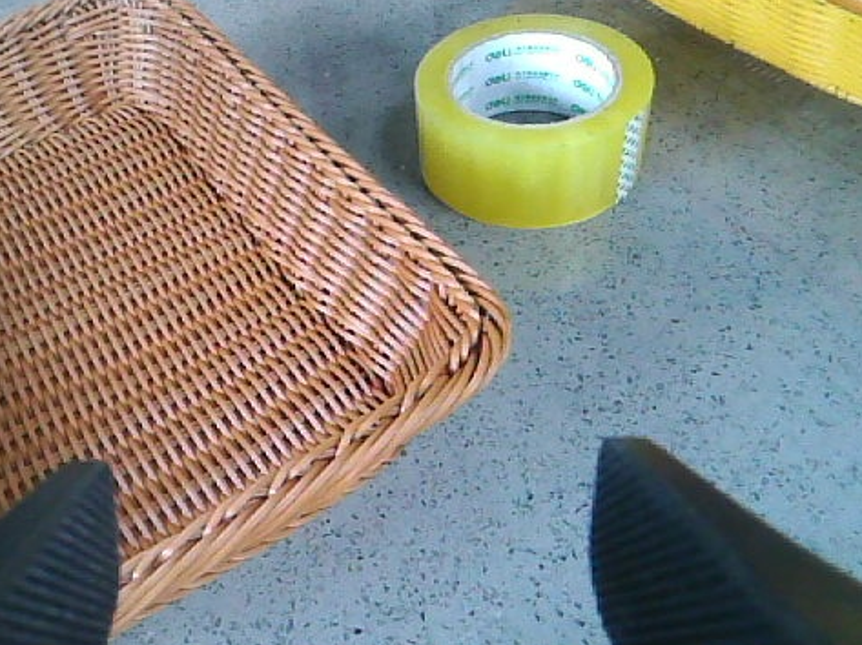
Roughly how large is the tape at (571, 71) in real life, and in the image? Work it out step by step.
Real size ≈ 9.9 cm
Edges: (418, 121), (646, 121)
Size in pixels = 646 − 418 = 228 px
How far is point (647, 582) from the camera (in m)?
0.099
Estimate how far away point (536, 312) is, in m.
0.376
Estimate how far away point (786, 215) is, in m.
0.397
